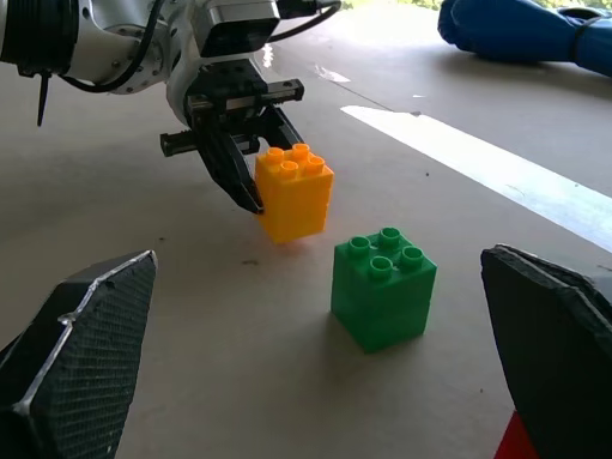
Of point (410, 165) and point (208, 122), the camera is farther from point (410, 165).
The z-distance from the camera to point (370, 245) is 8.2in.
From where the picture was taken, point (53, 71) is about 11.7in away.
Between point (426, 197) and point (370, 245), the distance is 4.4in.
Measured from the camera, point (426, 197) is 12.0in away.
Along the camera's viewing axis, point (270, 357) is 7.9in out.
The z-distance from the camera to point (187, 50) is 11.1in.
